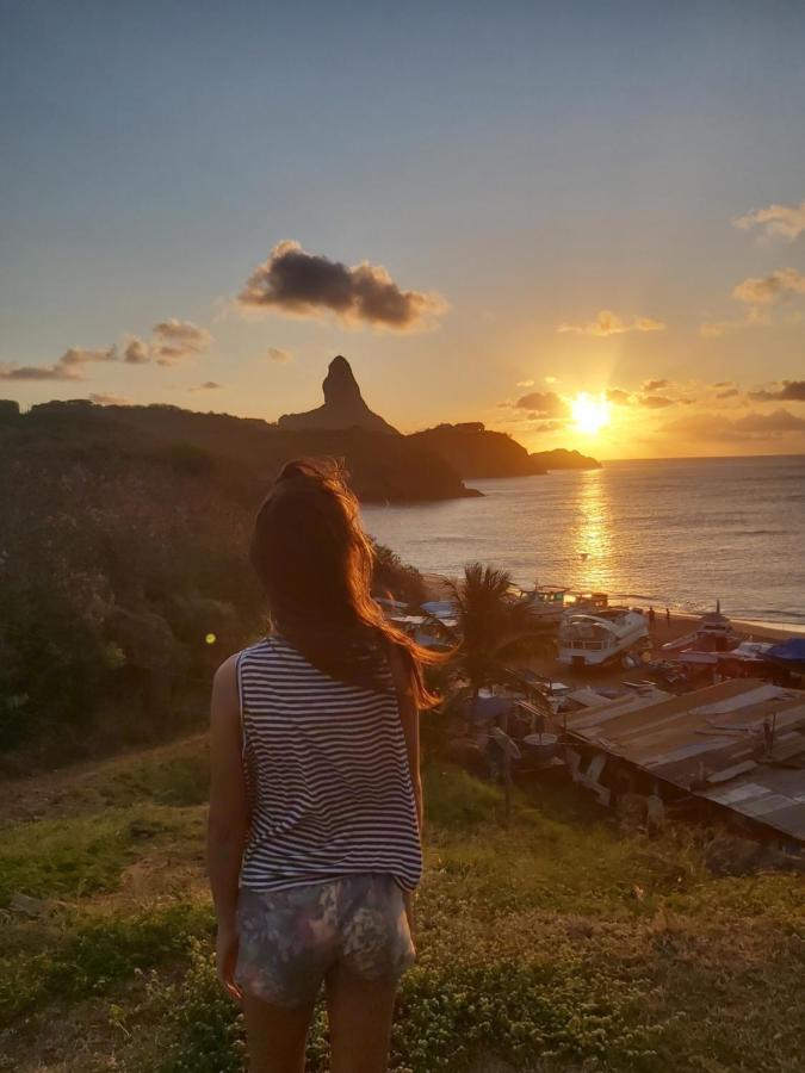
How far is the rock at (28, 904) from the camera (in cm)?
653.9
